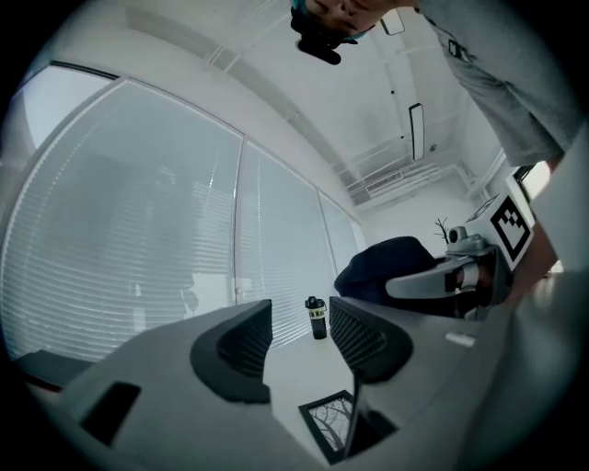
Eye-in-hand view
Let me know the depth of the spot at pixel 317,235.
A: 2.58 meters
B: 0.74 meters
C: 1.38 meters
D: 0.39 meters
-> C
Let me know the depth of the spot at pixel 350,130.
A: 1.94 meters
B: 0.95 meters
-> A
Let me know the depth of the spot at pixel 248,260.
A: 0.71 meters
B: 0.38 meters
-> A
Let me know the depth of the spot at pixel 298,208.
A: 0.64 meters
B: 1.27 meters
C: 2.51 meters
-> B
